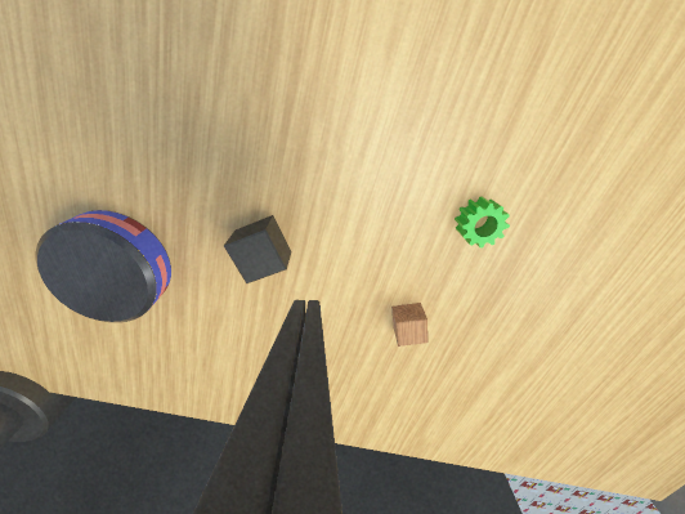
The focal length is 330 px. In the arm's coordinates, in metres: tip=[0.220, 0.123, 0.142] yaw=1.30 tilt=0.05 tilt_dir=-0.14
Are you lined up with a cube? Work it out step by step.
Cube: at (259, 249)
Where the gripper would land: (319, 210)
Gap right in the picture ≈ -0.041 m
Gap up in the picture ≈ -0.019 m
Picture right, in the arm's axes = (cos(yaw), sin(yaw)) = (cos(1.30), sin(1.30)) = (0.267, 0.964)
Picture up, in the arm's axes = (-sin(yaw), cos(yaw)) = (-0.964, 0.267)
Move = gap right × picture right + gap up × picture up = -0.041 × (0.267, 0.964) + (-0.019) × (-0.964, 0.267) = (0.007, -0.045) m
Target = tip + move = (0.220, 0.123) + (0.007, -0.045) = (0.227, 0.078) m
Distance to move = √(0.007² + (-0.045)²) = 0.046 m
Lined up (within 0.02 m)? 0.046 ≥ 0.02, so no
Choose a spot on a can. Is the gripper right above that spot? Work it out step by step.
Can: at (103, 266)
Where the gripper would land: (319, 210)
Gap right in the picture ≈ -0.153 m
Gap up in the picture ≈ -0.034 m
Picture right, in the arm's axes = (cos(yaw), sin(yaw)) = (cos(1.30), sin(1.30)) = (0.267, 0.964)
Picture up, in the arm's axes = (-sin(yaw), cos(yaw)) = (-0.964, 0.267)
Move = gap right × picture right + gap up × picture up = -0.153 × (0.267, 0.964) + (-0.034) × (-0.964, 0.267) = (-0.008, -0.157) m
Target = tip + move = (0.220, 0.123) + (-0.008, -0.157) = (0.212, -0.034) m
Distance to move = √((-0.008)² + (-0.157)²) = 0.157 m
Lined up (within 0.02 m)? 0.157 ≥ 0.02, so no
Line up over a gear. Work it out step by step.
Gear: at (488, 227)
Where the gripper would land: (319, 210)
Gap right in the picture ≈ 0.128 m
Gap up in the picture ≈ -0.008 m
Picture right, in the arm's axes = (cos(yaw), sin(yaw)) = (cos(1.30), sin(1.30)) = (0.267, 0.964)
Picture up, in the arm's axes = (-sin(yaw), cos(yaw)) = (-0.964, 0.267)
Move = gap right × picture right + gap up × picture up = 0.128 × (0.267, 0.964) + (-0.008) × (-0.964, 0.267) = (0.042, 0.121) m
Target = tip + move = (0.220, 0.123) + (0.042, 0.121) = (0.262, 0.244) m
Distance to move = √(0.042² + 0.121²) = 0.128 m
Already lined up (within 0.02 m)? 0.128 ≥ 0.02, so no
